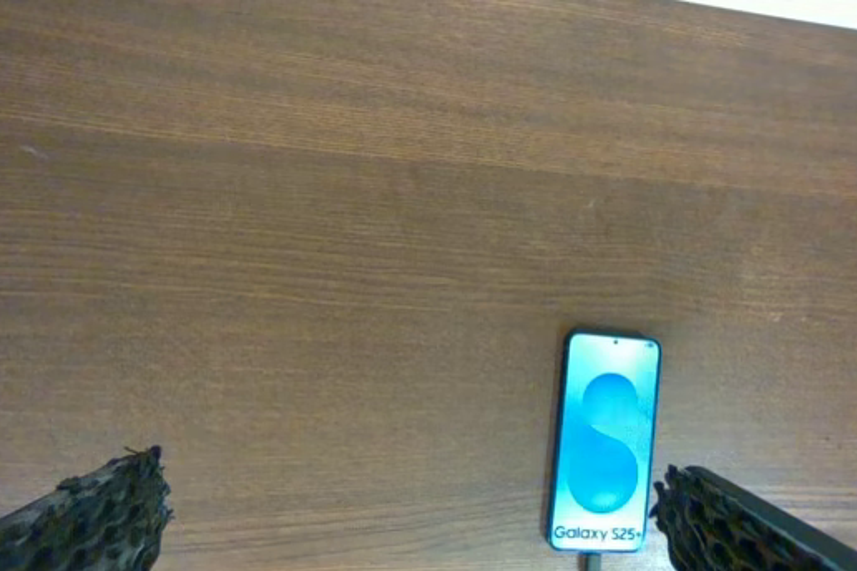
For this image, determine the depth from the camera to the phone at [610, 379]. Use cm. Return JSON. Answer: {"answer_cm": 39.6}
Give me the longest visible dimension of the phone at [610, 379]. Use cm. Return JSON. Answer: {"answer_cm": 15.9}
